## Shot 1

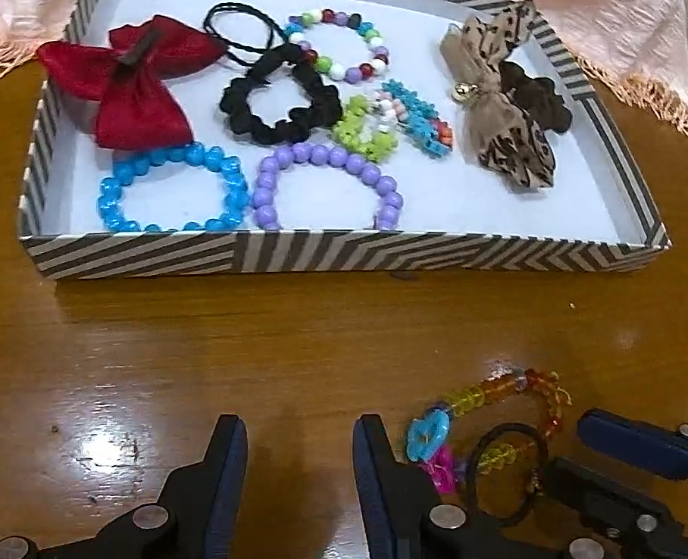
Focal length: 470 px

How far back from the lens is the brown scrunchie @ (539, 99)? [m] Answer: 0.273 meters
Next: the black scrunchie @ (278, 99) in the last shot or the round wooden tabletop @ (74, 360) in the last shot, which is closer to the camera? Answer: the round wooden tabletop
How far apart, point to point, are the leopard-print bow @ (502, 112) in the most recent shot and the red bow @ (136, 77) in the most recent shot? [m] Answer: 0.198 meters
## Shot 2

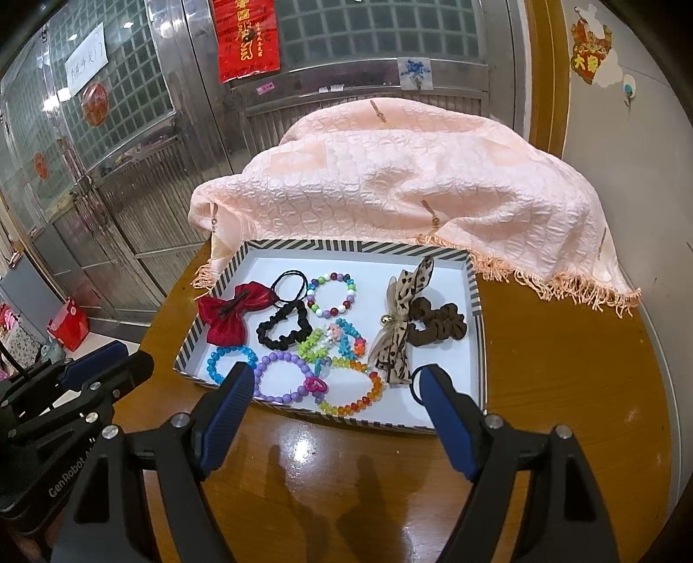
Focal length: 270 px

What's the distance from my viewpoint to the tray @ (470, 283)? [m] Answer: 0.292 meters
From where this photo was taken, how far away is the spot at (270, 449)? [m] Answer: 0.225 meters
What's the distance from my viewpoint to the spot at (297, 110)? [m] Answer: 0.534 meters
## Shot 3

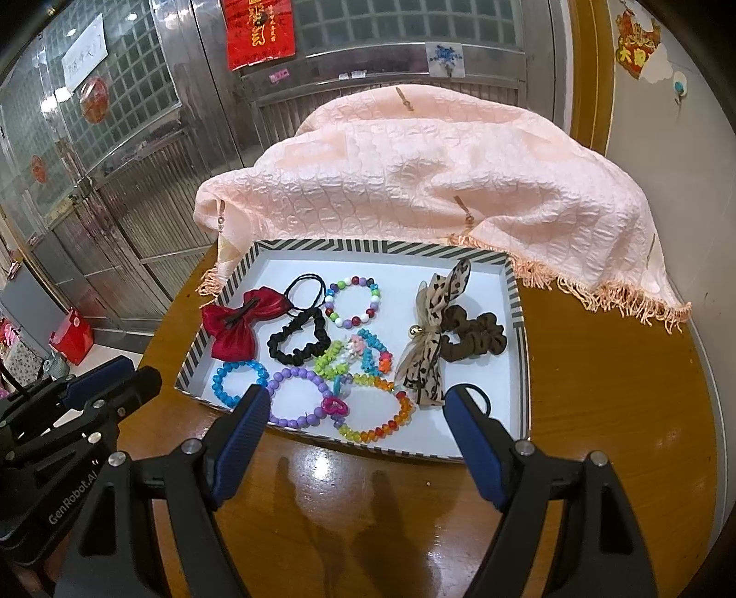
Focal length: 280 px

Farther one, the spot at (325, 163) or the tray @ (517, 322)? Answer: the spot at (325, 163)
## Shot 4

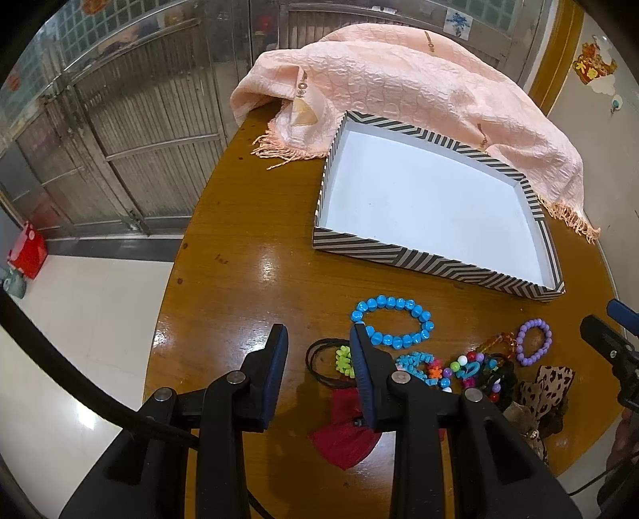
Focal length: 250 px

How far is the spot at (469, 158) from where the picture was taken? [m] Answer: 0.312 meters
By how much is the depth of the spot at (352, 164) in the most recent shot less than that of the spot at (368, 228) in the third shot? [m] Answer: 0.098 meters
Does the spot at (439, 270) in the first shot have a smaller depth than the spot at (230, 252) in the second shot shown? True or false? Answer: true
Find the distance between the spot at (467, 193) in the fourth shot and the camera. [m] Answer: 0.293 meters
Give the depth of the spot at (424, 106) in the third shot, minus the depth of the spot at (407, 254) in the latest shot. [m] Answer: 0.196 meters
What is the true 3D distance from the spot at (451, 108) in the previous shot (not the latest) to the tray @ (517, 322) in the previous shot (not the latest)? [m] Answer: 0.408 meters
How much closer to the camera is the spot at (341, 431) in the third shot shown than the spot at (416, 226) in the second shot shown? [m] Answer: 0.159 meters
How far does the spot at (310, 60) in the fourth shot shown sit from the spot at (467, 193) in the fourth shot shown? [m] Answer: 0.304 meters
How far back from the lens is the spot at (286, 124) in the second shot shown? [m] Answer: 0.567 meters
